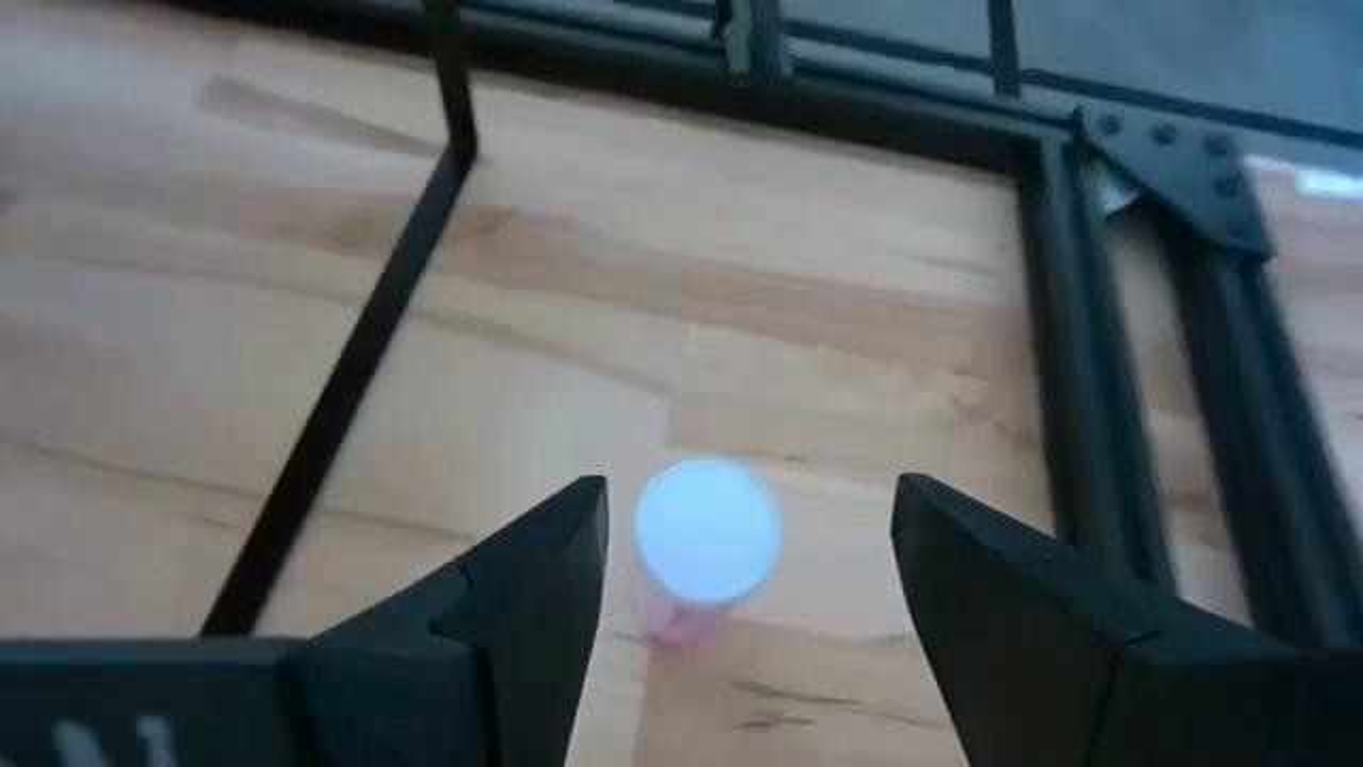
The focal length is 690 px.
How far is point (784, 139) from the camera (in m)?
0.262
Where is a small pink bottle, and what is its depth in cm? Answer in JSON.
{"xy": [703, 529], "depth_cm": 12.7}
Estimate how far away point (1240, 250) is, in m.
0.231
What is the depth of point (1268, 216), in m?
0.268
